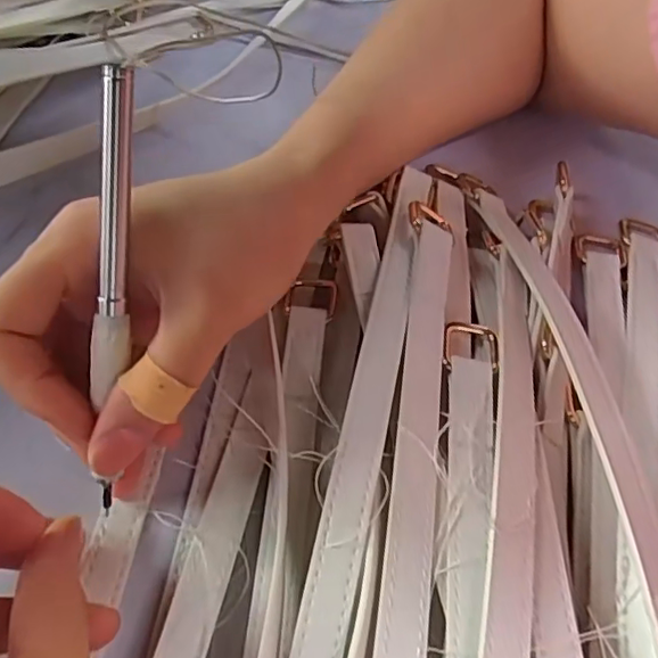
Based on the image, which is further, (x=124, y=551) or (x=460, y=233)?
(x=460, y=233)

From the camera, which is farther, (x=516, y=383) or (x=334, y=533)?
(x=516, y=383)

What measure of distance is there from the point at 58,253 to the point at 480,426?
15.0cm

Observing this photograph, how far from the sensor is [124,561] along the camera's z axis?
0.213 m

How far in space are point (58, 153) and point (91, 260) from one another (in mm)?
125

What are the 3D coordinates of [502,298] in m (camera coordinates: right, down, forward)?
(0.070, -0.013, 0.262)

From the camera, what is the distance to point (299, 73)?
364mm

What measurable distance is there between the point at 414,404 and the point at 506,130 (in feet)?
0.609

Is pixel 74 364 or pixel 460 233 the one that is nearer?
pixel 74 364

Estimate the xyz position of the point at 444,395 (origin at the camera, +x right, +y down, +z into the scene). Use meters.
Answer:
(0.041, 0.023, 0.237)

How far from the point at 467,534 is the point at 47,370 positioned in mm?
139

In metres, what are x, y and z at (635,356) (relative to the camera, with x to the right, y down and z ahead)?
(0.126, 0.010, 0.273)

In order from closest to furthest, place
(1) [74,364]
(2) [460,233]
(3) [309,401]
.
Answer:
(1) [74,364], (3) [309,401], (2) [460,233]

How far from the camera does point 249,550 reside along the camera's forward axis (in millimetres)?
222

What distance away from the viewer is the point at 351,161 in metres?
0.248

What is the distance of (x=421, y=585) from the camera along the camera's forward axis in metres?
0.201

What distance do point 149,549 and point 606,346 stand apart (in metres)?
0.197

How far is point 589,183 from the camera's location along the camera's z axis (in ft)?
1.117

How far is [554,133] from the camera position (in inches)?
13.53

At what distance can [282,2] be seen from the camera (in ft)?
1.263

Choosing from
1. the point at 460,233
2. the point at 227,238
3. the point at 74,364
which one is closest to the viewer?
the point at 227,238

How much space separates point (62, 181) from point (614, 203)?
0.913 ft

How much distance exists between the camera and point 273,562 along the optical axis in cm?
21.0
